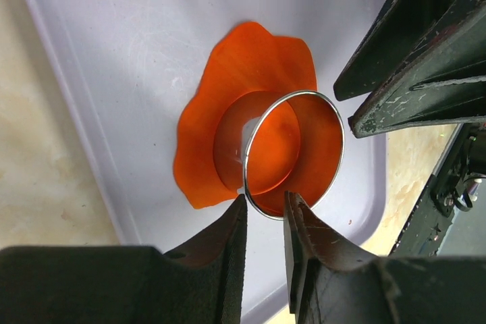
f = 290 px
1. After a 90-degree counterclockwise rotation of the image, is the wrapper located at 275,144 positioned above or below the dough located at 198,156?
above
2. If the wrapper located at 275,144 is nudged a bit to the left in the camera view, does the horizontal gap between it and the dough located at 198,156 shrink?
yes
